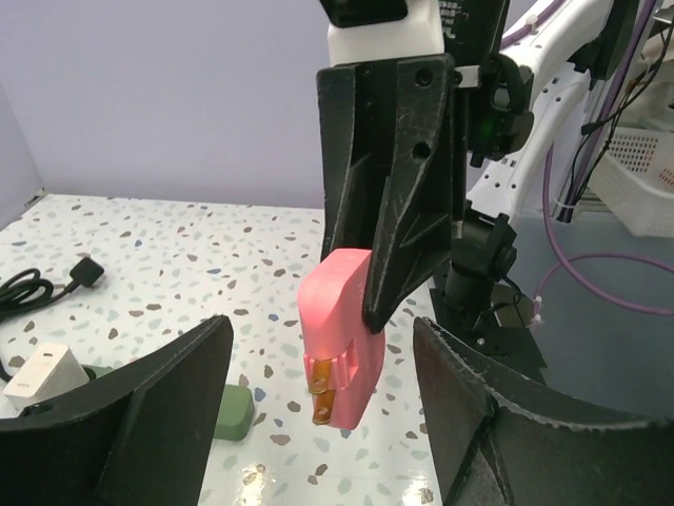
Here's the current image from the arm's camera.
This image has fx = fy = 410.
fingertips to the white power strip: 34.5 cm.
